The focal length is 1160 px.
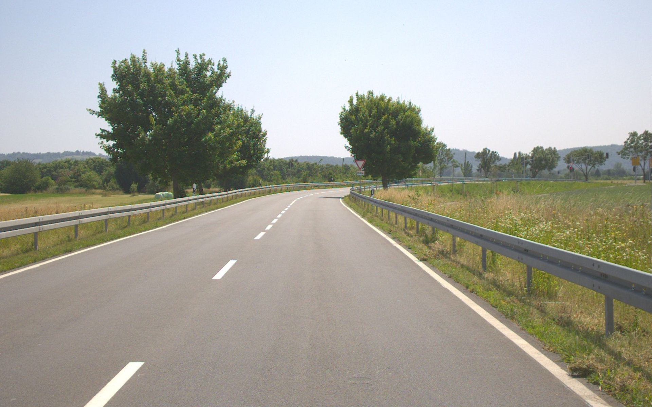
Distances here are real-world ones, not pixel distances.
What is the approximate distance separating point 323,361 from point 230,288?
6385 millimetres

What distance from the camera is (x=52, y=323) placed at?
40.1ft

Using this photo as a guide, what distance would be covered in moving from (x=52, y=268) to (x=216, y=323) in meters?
8.25

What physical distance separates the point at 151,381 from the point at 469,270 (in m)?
10.3

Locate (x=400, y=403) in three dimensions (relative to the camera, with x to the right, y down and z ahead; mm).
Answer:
(525, 1390, 7988)

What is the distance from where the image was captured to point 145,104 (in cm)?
7157

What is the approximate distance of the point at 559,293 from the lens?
576 inches

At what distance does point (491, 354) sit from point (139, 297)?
19.6 feet

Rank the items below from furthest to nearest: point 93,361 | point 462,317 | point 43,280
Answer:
point 43,280
point 462,317
point 93,361

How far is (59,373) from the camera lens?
9147 millimetres

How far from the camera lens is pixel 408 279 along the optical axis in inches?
694

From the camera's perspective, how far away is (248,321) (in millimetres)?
12370

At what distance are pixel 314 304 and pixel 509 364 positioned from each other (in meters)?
4.82

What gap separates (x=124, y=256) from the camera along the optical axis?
2216 centimetres

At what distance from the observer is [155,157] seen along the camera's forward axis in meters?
71.4

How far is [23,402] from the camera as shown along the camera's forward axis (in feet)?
25.9

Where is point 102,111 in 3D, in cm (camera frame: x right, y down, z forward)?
(-1396, -552, 7351)

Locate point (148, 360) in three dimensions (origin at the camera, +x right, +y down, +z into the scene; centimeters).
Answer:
(-149, 136, 986)

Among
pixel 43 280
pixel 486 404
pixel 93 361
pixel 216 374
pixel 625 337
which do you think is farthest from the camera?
pixel 43 280

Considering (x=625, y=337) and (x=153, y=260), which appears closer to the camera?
(x=625, y=337)

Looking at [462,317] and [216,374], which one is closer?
[216,374]

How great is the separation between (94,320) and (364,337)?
3.12 m
